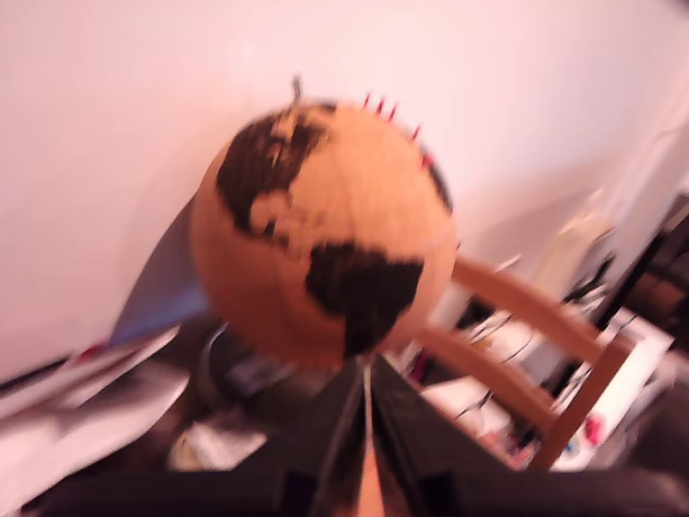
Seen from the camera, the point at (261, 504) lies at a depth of 5 cm.
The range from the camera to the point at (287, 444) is 9 cm.
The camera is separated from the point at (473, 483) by 6 cm.
